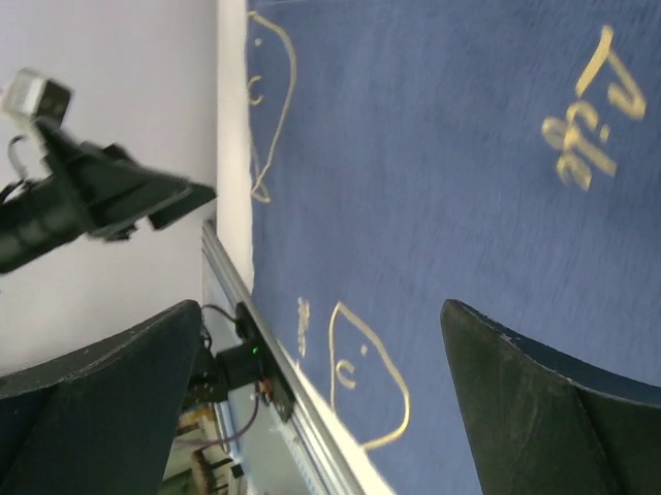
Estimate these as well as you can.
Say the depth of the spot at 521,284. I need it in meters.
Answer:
roughly 0.199 m
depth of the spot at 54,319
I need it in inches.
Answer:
roughly 29.8 in
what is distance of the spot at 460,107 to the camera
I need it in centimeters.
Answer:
roughly 20.5 cm
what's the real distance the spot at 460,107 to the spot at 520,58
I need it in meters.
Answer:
roughly 0.038 m
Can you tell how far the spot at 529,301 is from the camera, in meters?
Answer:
roughly 0.197 m
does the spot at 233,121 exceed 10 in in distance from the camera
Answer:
yes
